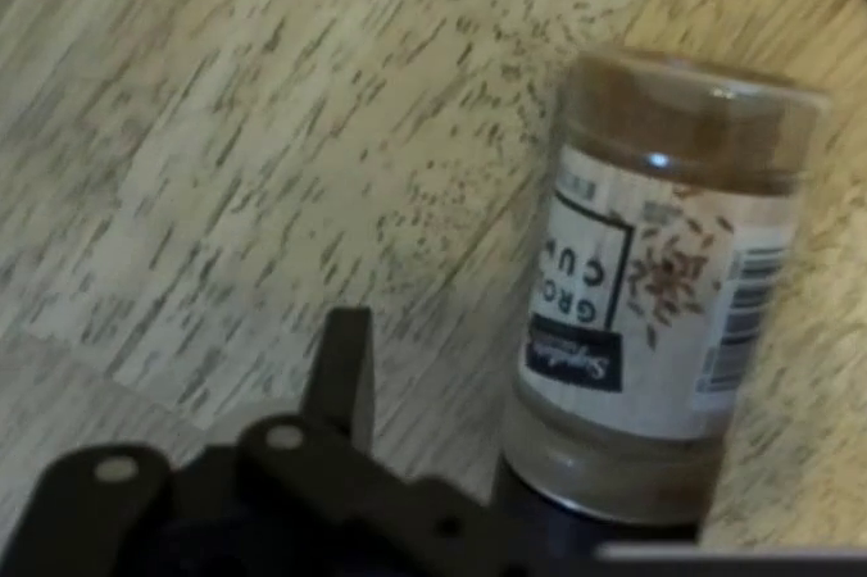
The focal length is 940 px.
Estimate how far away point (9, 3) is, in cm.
17.7
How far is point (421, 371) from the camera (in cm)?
20.9
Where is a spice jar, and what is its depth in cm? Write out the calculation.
Location: (671, 272)
Opposite edges: (533, 283), (760, 331)
Size in pixels = √((760 − 533)² + (331 − 283)²) = 232 px
True size ≈ 4.3 cm
Distance from the camera = focal length × true size ÷ size in pixels = 940 × 4.3 ÷ 232 = 17.4 cm
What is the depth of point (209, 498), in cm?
11.2
